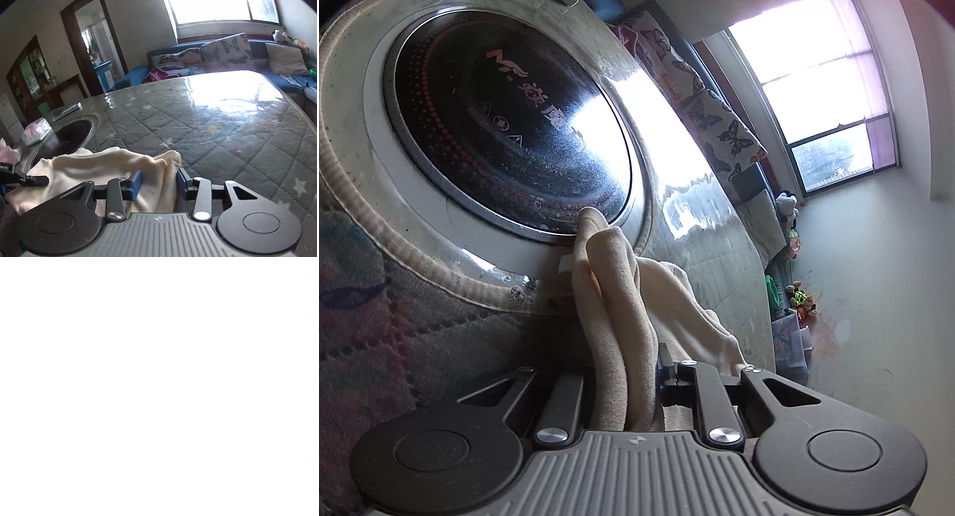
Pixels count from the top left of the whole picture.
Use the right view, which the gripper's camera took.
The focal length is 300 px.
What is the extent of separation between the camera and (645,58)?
1243mm

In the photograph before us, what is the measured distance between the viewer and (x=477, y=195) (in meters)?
0.124

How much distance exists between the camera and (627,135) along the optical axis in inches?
11.25

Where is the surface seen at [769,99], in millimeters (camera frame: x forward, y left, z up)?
(2133, -1194, 1654)

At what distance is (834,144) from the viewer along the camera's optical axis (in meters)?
2.291

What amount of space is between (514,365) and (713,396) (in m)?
0.085

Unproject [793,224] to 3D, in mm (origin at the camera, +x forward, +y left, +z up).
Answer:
(2254, -1328, 469)

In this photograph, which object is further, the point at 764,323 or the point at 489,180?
the point at 764,323

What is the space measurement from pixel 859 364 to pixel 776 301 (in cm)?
82.9

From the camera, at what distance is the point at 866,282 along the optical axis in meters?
1.896

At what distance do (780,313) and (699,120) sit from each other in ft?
4.903

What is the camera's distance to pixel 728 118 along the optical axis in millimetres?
1548

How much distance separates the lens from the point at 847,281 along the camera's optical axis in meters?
2.025

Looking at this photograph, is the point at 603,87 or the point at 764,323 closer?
the point at 603,87

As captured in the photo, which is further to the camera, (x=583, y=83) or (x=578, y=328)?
(x=583, y=83)

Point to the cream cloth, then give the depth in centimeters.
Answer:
[613,318], 12.2 centimeters

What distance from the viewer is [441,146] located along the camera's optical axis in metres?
0.109

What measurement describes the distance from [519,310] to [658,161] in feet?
0.854
